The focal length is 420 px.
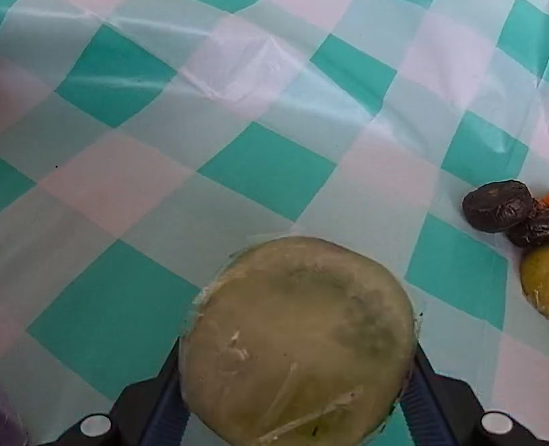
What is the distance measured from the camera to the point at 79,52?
0.702 ft

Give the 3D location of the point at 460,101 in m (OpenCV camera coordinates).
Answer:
(0.134, -0.090, 0.271)

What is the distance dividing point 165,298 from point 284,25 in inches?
8.04

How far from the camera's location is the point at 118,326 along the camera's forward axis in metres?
0.139

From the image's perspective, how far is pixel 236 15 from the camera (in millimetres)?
240

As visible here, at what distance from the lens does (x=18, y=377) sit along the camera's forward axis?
0.115 meters

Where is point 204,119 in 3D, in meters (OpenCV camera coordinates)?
(-0.041, -0.061, 0.236)

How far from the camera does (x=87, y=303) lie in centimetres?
14.2

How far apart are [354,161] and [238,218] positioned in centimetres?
8.8

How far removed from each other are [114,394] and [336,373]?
77 mm

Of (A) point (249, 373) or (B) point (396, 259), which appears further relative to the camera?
(B) point (396, 259)

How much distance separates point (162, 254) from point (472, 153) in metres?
0.221

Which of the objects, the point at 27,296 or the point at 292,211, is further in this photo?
the point at 292,211

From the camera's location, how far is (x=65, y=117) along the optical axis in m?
0.214

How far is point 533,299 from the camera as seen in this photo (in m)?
0.188

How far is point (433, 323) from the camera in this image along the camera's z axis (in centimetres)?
16.9

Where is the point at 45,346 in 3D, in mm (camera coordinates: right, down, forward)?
(-82, 43, 126)

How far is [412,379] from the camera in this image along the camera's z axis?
0.096 meters

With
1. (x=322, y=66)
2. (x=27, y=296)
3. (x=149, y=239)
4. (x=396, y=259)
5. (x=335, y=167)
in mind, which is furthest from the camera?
(x=322, y=66)

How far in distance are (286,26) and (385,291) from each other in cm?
22.3

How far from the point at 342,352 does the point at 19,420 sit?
0.106m

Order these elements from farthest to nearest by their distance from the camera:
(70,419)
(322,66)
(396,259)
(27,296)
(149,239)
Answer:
(322,66)
(396,259)
(149,239)
(27,296)
(70,419)

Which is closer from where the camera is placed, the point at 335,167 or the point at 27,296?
the point at 27,296
